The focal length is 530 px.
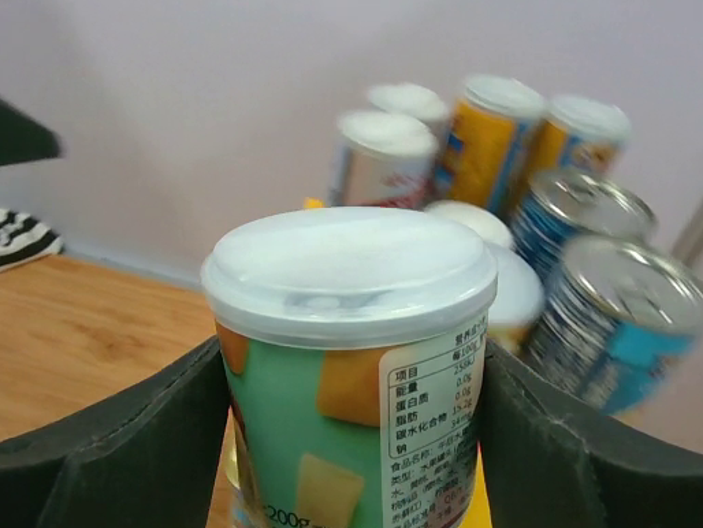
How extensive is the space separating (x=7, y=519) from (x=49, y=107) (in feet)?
2.87

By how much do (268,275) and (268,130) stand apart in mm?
670

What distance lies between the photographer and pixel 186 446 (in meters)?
0.11

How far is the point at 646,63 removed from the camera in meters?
0.60

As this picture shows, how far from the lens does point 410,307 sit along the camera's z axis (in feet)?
0.31

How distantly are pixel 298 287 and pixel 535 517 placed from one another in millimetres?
56

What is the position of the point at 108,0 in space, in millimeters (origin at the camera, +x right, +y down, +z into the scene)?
(-304, -330, 686)

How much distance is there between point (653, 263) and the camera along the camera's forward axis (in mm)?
295

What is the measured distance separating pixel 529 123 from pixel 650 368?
0.637 ft

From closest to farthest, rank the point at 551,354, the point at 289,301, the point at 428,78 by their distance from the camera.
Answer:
1. the point at 289,301
2. the point at 551,354
3. the point at 428,78

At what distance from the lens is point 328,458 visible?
0.10m

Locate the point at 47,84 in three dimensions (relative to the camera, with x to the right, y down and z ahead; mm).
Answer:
(-427, -252, 769)

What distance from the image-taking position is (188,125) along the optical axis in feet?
2.50

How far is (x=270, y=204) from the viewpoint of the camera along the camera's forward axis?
0.81 m

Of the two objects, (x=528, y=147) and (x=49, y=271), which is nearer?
(x=528, y=147)

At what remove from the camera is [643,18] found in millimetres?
571

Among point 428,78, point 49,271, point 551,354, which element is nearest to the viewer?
point 551,354

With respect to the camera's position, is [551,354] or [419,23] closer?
[551,354]

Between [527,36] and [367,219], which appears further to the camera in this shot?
[527,36]

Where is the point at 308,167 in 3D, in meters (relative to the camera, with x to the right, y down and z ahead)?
(-0.060, -0.135, 0.759)

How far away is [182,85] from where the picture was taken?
28.73 inches

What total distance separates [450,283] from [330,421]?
3.5 centimetres

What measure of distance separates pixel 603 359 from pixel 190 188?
686 mm
